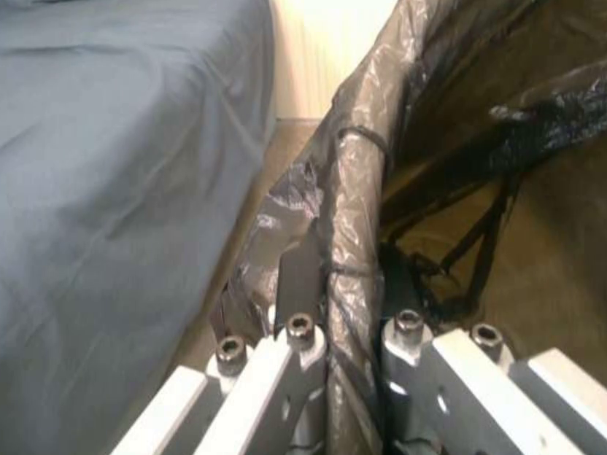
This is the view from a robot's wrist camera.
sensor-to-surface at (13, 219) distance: 302 mm
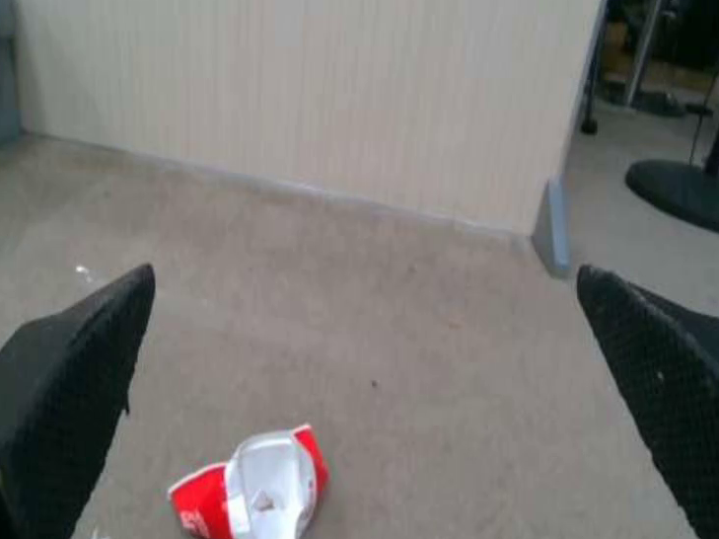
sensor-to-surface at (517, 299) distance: 908 mm
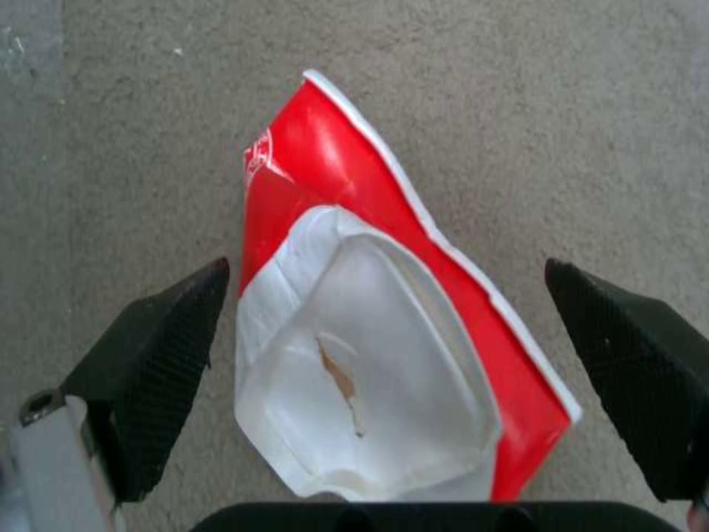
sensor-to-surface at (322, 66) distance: 176 mm
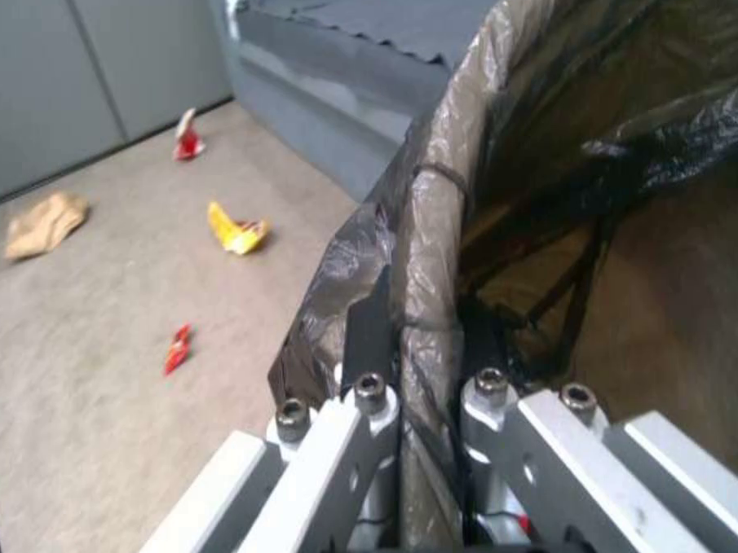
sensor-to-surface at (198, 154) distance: 1297 mm
